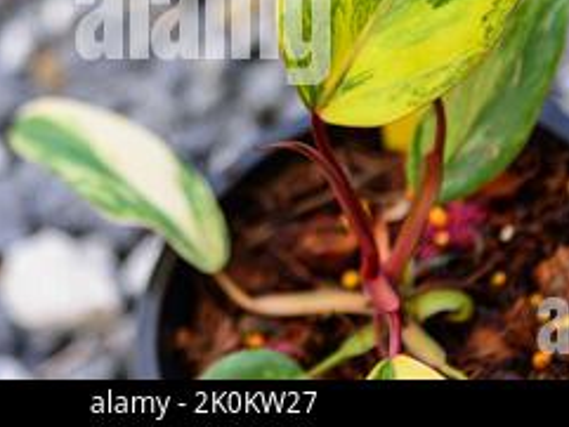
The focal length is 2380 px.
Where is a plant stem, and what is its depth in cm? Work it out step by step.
Location: (421, 199)
Endpoints: (397, 279), (442, 100)
Apparent span = sqrt((442 - 397)**2 + (279 - 100)**2) = 185 px
Actual span ~ 4.1 cm
Depth = focal length * actual span / apparent span = 2380 * 4.1 / 185 = 52.7 cm
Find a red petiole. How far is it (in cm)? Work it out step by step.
Location: (369, 234)
Endpoints: (315, 114), (400, 350)
Apparent span = sqrt((400 - 315)**2 + (350 - 114)**2) = 251 px
Actual span ~ 5.7 cm
Depth = focal length * actual span / apparent span = 2380 * 5.7 / 251 = 54.0 cm
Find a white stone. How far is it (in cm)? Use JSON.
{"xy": [57, 284], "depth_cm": 69.9}
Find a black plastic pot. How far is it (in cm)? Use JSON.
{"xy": [556, 126], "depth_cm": 57.5}
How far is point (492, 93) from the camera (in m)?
0.545
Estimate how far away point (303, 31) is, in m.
0.497
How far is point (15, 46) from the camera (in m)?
0.771
